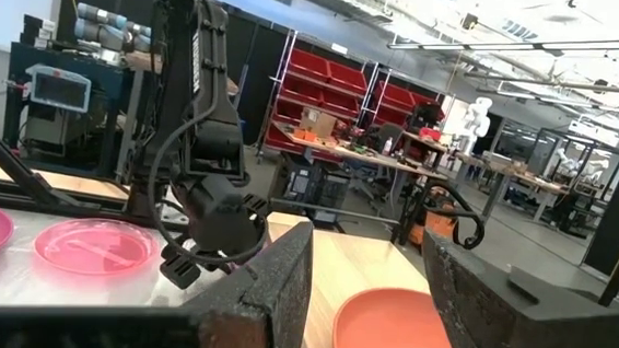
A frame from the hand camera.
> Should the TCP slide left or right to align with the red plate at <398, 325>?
right
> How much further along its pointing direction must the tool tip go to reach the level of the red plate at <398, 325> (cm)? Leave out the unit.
14.4
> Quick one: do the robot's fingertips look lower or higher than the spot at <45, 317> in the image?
higher
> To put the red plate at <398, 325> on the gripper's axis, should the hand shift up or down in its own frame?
down
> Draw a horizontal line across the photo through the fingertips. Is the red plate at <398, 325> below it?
yes
